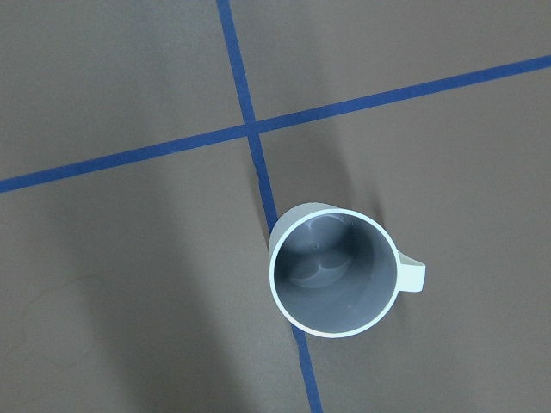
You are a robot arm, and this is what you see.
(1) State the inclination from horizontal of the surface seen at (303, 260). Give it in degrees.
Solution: 1
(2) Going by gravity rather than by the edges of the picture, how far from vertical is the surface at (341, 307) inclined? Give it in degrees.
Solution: 1
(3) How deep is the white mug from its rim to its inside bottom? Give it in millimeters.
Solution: 95
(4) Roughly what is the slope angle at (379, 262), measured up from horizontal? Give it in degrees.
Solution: 87
